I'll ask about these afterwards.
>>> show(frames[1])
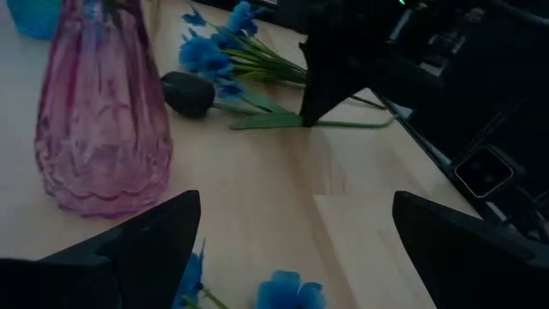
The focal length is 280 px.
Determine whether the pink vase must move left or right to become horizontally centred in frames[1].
right
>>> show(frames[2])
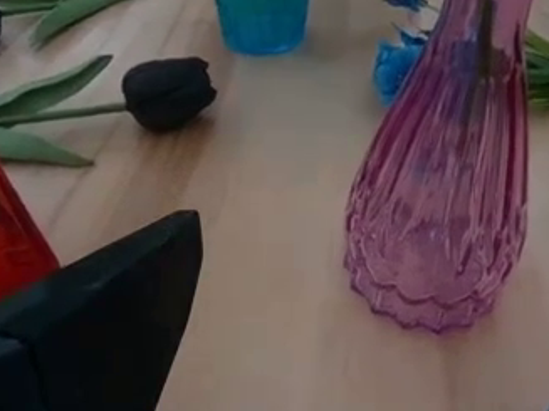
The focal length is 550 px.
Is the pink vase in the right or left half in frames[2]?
right
